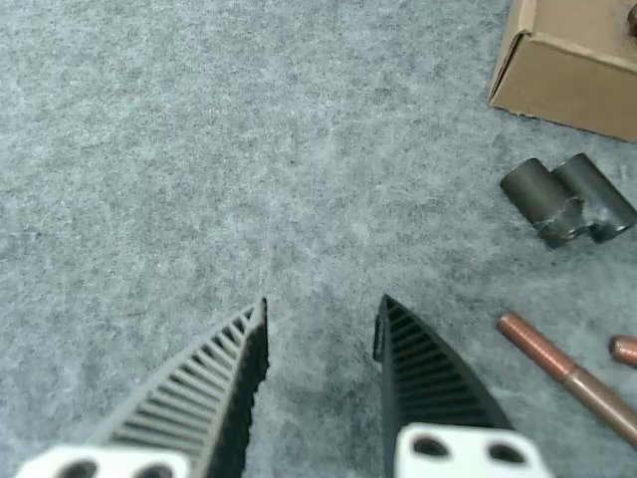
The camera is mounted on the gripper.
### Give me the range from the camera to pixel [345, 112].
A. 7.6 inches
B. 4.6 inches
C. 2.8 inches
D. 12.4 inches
A.

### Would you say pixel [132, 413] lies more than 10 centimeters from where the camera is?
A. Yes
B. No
B.

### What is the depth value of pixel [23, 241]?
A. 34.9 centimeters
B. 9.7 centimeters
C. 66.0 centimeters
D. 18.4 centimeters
D.

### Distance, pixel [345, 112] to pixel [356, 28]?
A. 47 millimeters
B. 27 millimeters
A.

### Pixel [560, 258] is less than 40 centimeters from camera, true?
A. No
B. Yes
B.

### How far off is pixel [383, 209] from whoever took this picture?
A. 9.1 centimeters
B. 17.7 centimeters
B.

